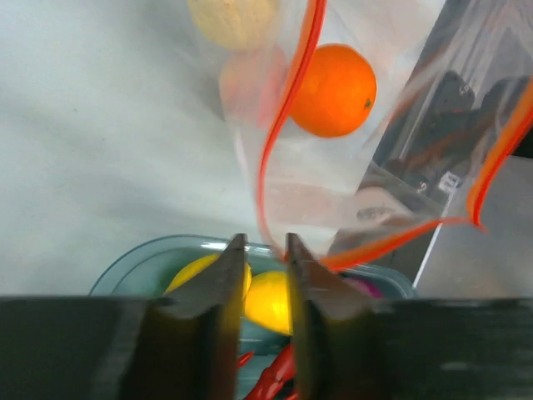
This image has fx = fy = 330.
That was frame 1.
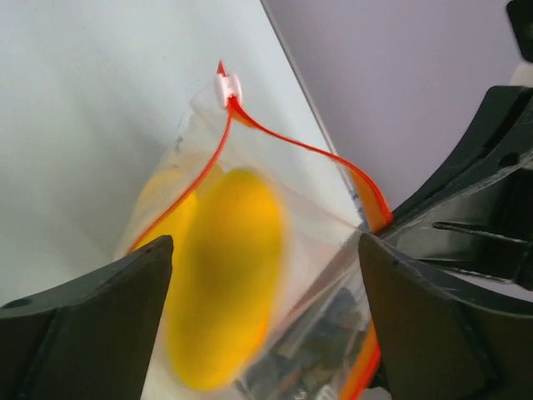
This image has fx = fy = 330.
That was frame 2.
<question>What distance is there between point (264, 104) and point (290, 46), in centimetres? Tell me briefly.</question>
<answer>Roughly 16.9cm in a straight line.</answer>
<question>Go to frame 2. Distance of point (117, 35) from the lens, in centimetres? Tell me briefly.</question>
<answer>Estimated at 36.2cm.</answer>
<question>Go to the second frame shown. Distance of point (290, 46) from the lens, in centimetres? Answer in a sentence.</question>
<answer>That's 59.5cm.</answer>
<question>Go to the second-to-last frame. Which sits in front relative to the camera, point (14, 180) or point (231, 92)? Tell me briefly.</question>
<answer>Should be point (14, 180).</answer>
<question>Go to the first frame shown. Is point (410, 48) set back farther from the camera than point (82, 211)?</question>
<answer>yes</answer>
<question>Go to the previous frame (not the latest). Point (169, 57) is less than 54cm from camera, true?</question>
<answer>yes</answer>
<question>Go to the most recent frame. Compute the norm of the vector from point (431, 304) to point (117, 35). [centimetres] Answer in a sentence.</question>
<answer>That's roughly 40.5cm.</answer>
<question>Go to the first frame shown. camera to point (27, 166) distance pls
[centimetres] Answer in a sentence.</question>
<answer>Its depth is about 27.8cm.</answer>
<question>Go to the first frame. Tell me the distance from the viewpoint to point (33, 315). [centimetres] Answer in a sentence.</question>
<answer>The camera is 3.3cm from point (33, 315).</answer>
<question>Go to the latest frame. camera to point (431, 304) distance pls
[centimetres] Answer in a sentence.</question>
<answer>That's 8.3cm.</answer>
